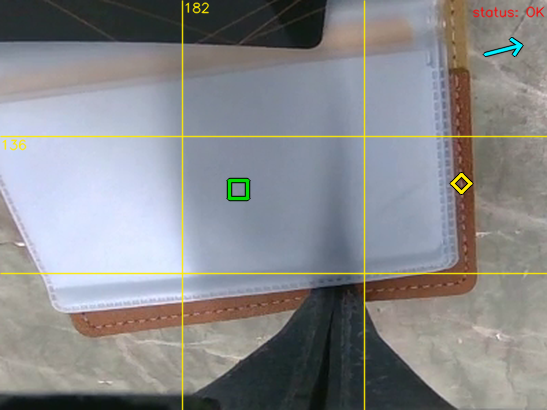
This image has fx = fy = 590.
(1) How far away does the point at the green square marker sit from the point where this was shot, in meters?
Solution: 0.127
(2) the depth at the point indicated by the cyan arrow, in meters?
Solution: 0.115
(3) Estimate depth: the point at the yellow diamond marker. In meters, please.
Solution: 0.125
